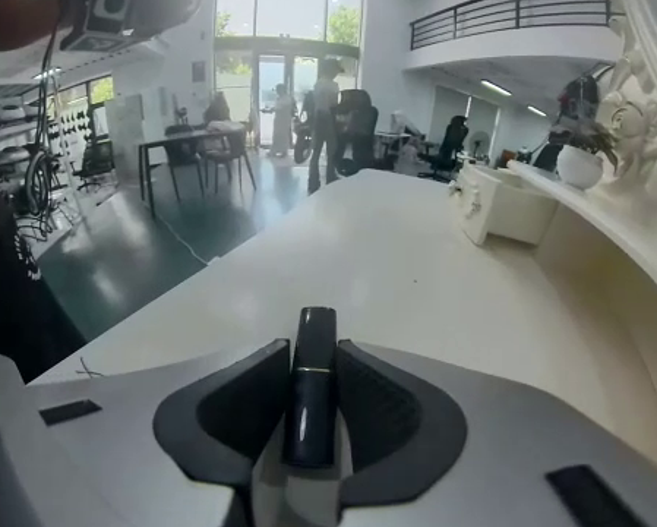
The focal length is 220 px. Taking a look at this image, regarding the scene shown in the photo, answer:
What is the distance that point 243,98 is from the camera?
385.7 cm

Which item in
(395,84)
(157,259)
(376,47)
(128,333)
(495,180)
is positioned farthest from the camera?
(395,84)

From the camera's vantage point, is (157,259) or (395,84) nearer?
(157,259)

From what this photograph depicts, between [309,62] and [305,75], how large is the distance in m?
0.318

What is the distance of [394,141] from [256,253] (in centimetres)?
295.8

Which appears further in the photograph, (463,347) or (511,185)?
(511,185)

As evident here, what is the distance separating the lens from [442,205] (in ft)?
1.086

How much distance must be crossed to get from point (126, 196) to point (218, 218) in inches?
70.64

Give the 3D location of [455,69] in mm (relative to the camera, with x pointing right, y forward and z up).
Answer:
(2731, 3230, 3936)

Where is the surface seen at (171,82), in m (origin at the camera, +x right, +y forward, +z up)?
(-3.068, 2.889, 3.410)

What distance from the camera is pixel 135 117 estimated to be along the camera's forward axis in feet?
8.037

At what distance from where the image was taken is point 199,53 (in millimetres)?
2864

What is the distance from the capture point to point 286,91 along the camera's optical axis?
401.3 cm

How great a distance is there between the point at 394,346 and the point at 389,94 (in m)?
5.956

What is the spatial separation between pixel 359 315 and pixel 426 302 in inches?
2.06

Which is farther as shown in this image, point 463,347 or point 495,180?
point 495,180

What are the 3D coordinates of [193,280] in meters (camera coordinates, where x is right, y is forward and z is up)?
(-0.109, 0.165, -0.016)

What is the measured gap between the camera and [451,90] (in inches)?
153.70

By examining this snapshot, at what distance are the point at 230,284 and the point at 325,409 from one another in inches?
4.43

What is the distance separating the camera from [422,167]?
3538mm

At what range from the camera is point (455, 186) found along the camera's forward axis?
0.927 feet

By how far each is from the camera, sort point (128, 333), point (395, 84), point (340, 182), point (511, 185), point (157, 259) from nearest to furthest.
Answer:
point (128, 333) → point (511, 185) → point (340, 182) → point (157, 259) → point (395, 84)

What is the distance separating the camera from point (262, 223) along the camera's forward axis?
1921 mm
